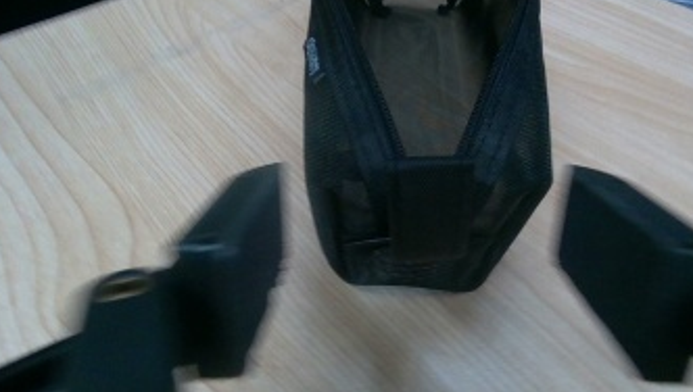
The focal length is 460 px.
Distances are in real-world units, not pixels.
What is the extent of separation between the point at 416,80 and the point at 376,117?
14.8 centimetres

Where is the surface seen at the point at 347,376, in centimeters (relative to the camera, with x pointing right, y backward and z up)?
(0.1, -14.7, -5.7)

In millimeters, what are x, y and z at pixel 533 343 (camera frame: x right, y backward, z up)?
(63, -152, -50)

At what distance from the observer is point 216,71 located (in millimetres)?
249

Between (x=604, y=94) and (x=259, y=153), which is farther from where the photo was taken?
(x=604, y=94)

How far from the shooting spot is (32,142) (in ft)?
0.713

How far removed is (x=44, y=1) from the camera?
336 mm

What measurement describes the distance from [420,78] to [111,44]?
179 millimetres

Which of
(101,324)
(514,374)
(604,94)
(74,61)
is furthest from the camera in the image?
(74,61)

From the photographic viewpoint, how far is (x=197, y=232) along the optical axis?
0.236 ft

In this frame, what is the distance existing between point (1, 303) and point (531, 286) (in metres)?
0.188

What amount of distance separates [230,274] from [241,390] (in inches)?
3.68

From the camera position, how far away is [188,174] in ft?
0.665

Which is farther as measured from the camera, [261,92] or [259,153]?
[261,92]

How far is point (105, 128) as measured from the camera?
0.222 meters

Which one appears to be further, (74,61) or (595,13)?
(595,13)

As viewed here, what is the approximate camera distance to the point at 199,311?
69 millimetres

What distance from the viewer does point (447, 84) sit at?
0.229 m

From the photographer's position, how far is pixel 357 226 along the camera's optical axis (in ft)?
0.420

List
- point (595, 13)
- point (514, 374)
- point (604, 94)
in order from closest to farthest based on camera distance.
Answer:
point (514, 374) → point (604, 94) → point (595, 13)

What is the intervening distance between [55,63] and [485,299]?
254 millimetres

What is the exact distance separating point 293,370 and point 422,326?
4.5cm

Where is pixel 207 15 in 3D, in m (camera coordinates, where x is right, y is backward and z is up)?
(-0.086, -0.285, 0.113)
